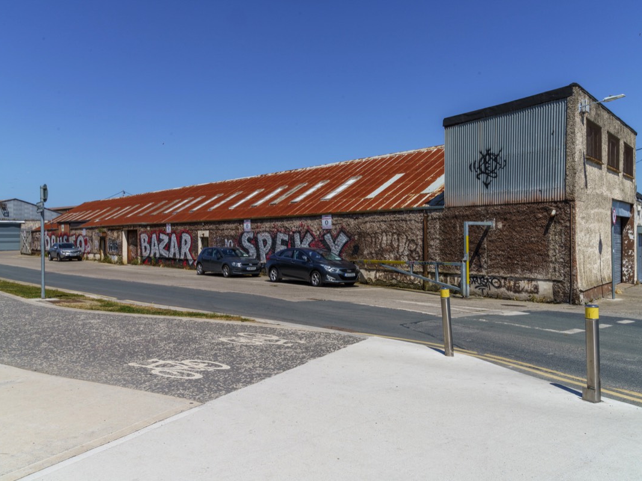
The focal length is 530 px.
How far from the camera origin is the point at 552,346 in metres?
8.69

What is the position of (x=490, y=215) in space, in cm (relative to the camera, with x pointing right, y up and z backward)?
(566, 83, -1770)

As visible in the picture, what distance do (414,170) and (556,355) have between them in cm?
1766

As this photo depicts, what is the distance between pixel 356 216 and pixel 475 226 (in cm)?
587

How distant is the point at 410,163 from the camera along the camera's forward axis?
26394 millimetres

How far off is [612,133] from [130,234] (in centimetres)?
3052

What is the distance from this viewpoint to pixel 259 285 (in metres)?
20.4

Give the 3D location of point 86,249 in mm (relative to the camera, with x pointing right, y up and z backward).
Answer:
(-18683, -746, -42432)

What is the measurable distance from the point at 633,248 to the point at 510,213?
915 cm

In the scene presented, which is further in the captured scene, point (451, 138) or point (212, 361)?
point (451, 138)

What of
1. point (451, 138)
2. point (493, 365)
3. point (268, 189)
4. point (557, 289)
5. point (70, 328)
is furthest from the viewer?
point (268, 189)

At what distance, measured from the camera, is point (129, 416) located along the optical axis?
193 inches

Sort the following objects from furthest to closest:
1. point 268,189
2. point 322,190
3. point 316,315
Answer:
point 268,189, point 322,190, point 316,315

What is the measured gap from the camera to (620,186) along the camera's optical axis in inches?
802

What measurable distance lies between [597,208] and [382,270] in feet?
26.4

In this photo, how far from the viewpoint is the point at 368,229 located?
22.0 m

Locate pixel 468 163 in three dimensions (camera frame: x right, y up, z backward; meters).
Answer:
(5.15, 2.68, -18.47)

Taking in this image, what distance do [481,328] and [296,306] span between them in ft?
17.1

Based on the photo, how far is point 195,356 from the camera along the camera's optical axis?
24.3 ft

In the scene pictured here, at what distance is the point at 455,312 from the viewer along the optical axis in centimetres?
1303

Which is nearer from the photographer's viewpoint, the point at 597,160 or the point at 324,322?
the point at 324,322

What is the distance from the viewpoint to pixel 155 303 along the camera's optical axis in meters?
14.3

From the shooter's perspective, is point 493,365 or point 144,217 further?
point 144,217
